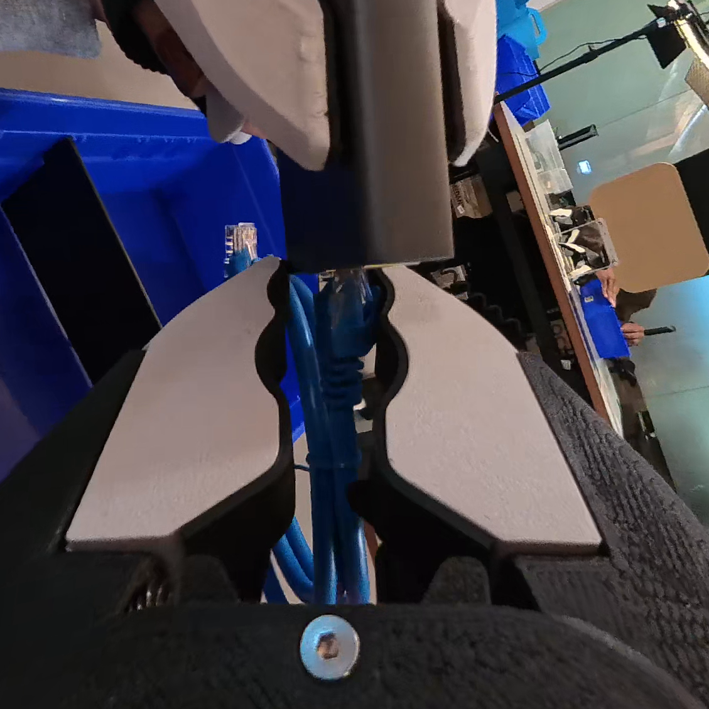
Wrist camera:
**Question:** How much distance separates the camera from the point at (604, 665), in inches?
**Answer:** Around 2.1 in.

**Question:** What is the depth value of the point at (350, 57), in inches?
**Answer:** It's roughly 3.0 in from the lens.

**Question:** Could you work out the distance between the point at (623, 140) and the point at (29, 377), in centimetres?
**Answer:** 395.7 cm or so.

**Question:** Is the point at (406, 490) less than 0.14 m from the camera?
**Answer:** Yep

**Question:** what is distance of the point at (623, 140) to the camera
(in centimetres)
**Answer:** I'd say 336.2 cm.

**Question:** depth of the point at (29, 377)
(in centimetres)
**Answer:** The camera is 28.1 cm from the point at (29, 377).

